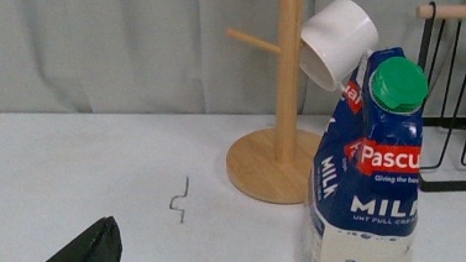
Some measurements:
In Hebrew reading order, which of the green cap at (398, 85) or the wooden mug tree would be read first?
the green cap

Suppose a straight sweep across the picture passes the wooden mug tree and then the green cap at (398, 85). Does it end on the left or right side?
right

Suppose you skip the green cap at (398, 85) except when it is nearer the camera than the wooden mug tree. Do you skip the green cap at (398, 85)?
no

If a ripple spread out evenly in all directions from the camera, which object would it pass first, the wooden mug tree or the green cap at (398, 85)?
the green cap

